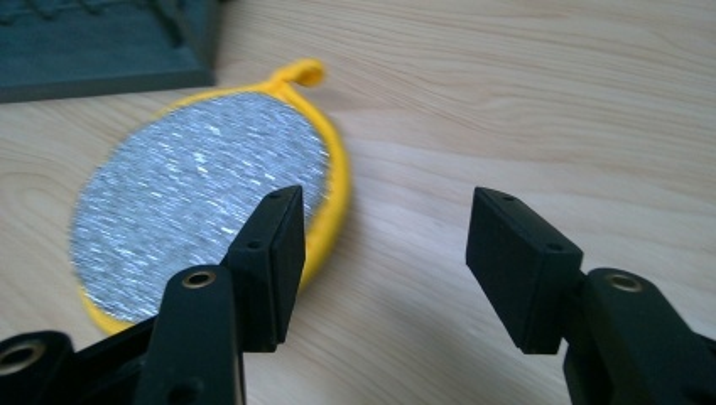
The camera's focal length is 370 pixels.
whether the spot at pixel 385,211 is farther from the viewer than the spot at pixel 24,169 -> no
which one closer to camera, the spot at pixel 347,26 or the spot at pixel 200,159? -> spot at pixel 200,159
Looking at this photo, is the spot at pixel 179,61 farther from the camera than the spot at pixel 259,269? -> yes
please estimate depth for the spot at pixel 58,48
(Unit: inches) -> 8.8
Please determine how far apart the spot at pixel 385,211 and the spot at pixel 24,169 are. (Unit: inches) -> 8.1
